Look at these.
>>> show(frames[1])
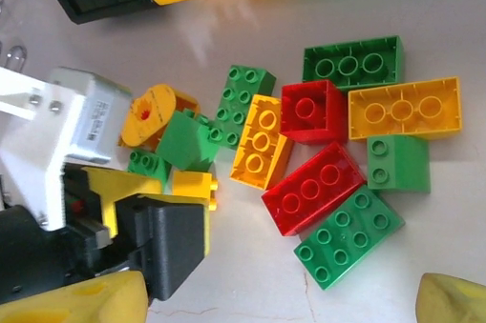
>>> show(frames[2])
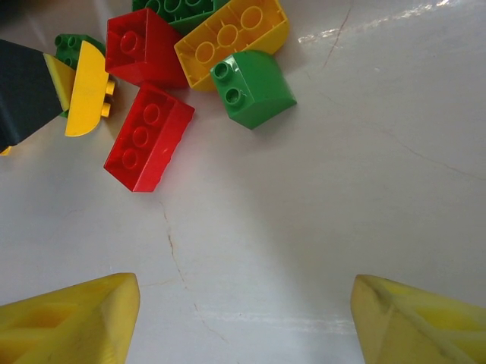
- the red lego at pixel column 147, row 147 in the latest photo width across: 4 centimeters
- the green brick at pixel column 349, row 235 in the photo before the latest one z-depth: 23 centimeters
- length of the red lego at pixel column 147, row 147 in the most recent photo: 6 centimeters
